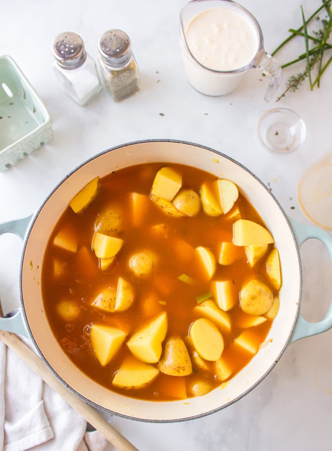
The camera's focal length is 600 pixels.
From the image, estimate how long the quartered potato at column 149, row 340 really is. In cm, please. Number only.
4.9
I'm about to grab the small empty glass bowl. How wide is it (cm)? Number only.
5.2
Range to the small empty glass bowl (cm)? Number only.
63.1
I need the width of the quartered potato at column 149, row 340. In cm, please. Number only.
2.9
open gripper how much for the pepper shaker at column 118, row 65 (cm)? Number only.
3.4
